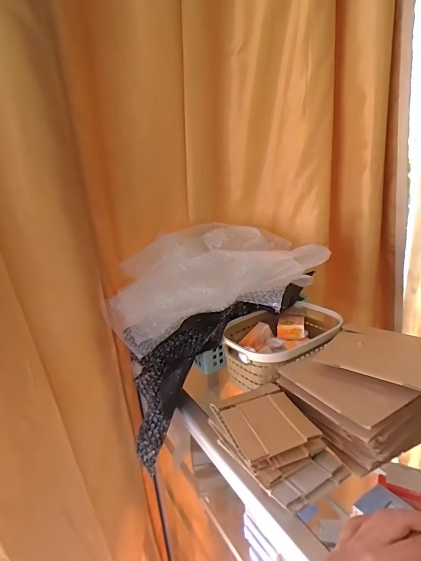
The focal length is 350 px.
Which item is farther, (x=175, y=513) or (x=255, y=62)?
(x=175, y=513)

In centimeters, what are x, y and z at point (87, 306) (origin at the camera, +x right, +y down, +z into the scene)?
(-23.6, 5.0, 67.0)

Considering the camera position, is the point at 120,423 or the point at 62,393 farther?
the point at 120,423

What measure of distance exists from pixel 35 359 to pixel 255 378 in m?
0.365

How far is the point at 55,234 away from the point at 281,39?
59.4cm

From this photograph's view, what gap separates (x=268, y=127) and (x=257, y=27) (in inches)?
7.46

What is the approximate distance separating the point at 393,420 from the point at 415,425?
6.8cm

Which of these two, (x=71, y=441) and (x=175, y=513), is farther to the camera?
(x=175, y=513)

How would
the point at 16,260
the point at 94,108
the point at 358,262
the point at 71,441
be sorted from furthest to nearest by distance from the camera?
the point at 358,262 > the point at 71,441 > the point at 94,108 > the point at 16,260

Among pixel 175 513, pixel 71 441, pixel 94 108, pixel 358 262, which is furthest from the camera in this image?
pixel 175 513

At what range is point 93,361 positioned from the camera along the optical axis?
2.257 ft

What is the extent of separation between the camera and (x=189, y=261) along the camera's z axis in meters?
0.792

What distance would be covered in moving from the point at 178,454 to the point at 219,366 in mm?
261

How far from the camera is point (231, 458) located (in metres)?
0.484

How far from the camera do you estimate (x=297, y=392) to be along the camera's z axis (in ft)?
1.686

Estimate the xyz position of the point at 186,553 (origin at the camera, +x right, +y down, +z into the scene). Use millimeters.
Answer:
(-73, 839, 1068)

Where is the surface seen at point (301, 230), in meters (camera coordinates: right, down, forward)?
(0.228, -0.127, 0.878)

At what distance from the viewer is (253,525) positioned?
21.23 inches

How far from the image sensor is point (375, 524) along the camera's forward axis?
32.4cm

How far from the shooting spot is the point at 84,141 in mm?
606

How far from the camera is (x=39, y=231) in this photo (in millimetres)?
579

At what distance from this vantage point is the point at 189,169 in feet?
2.604

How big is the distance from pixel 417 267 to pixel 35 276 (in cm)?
110.9
